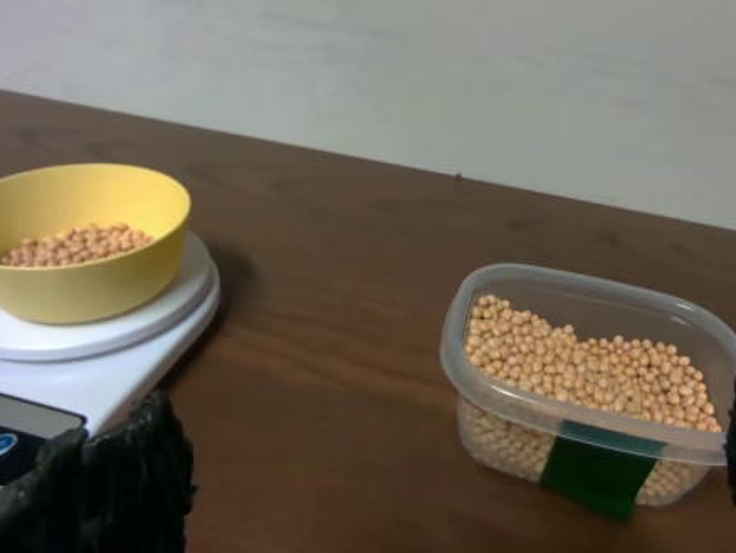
### Robot hand: nearer to the scale located at (x=17, y=379) or to the bowl located at (x=47, y=200)?
1: the bowl 2: the scale
2

